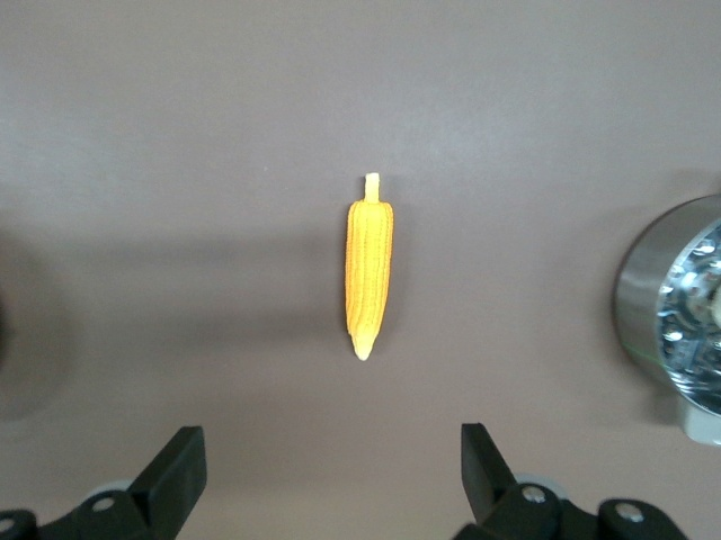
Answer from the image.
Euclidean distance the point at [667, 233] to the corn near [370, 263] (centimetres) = 31.8
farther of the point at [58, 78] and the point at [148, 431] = point at [148, 431]
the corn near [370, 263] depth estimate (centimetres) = 44.4
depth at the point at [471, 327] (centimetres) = 50.7
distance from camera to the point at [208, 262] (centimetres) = 49.5
